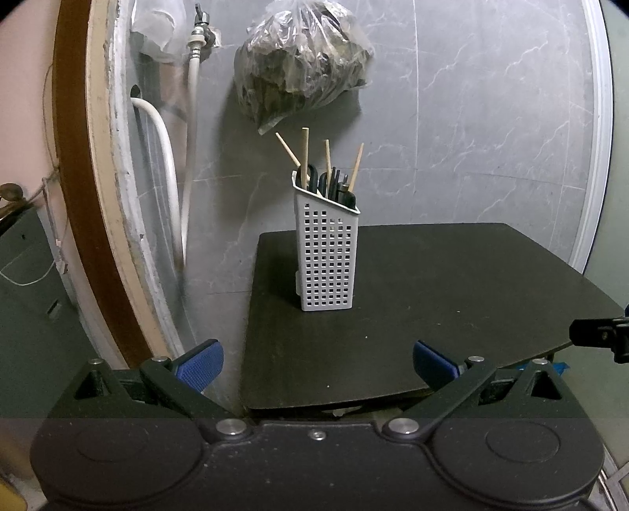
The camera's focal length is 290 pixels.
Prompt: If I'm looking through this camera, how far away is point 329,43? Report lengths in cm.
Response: About 36.8 cm.

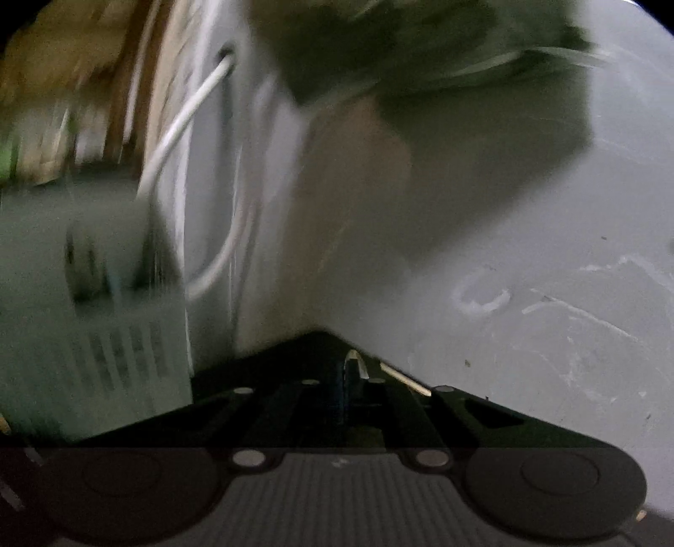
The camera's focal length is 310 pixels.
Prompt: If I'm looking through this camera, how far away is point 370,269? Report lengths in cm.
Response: About 33.9 cm.

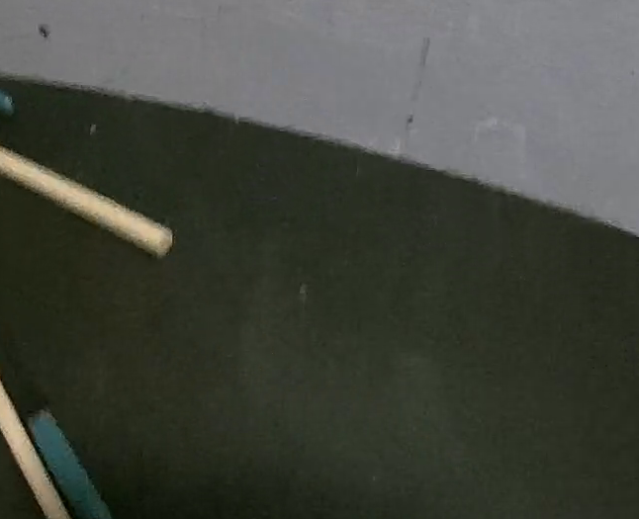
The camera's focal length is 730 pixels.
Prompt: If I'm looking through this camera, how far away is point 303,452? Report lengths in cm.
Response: About 18.2 cm.

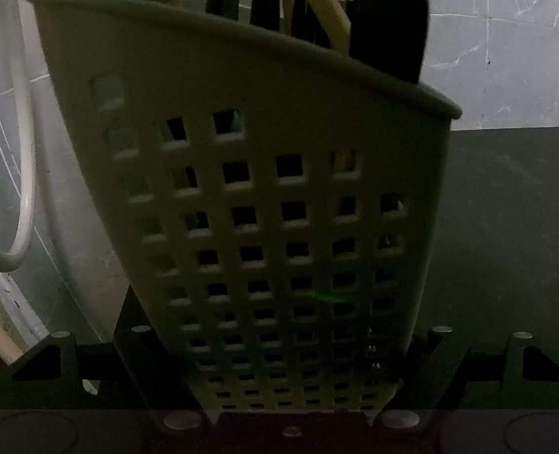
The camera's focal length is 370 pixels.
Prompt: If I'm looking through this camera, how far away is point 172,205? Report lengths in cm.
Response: About 7.0 cm.

